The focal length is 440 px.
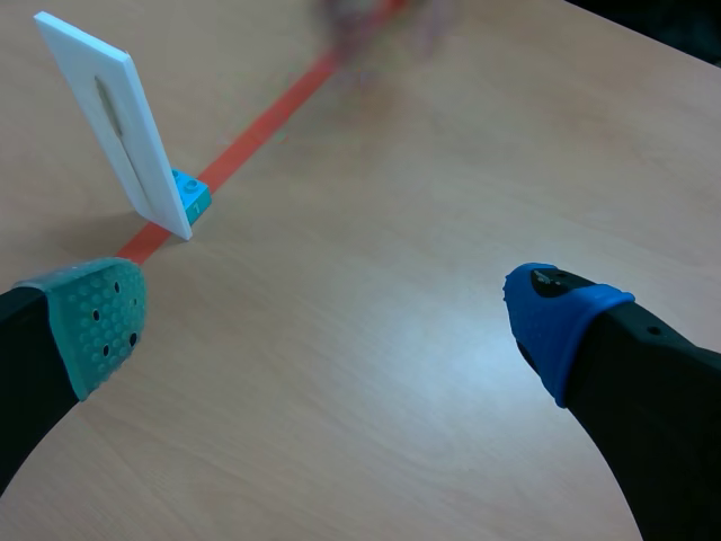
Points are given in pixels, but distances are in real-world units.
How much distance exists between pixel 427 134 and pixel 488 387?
0.734 feet

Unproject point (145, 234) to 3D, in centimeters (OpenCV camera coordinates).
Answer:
(-16.0, -2.4, 31.7)

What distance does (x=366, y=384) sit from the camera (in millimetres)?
286

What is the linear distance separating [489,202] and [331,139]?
14.4 cm

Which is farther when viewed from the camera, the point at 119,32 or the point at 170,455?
the point at 119,32

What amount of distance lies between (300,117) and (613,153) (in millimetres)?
291

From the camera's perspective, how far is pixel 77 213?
1.044 feet

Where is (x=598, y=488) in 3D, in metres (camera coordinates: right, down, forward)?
(0.144, 0.138, 0.272)

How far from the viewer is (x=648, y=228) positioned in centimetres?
37.3

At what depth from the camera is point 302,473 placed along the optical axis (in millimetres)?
258

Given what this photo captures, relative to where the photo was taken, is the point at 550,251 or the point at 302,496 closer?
the point at 302,496

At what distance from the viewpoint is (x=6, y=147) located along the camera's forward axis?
337 millimetres

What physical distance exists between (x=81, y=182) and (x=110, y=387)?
0.163m

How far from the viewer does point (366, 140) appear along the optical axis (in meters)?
0.382

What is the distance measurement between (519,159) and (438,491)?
0.282 metres

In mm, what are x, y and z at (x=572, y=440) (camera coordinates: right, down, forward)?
(133, 112, 283)

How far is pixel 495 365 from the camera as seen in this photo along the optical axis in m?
0.301

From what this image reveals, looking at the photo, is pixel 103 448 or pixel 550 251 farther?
pixel 550 251

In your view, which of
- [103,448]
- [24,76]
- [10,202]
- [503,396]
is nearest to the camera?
[103,448]

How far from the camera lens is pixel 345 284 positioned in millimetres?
317

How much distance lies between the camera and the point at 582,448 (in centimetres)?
28.2

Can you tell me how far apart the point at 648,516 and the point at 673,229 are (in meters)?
0.380

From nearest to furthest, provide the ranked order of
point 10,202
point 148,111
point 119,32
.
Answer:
1. point 148,111
2. point 10,202
3. point 119,32
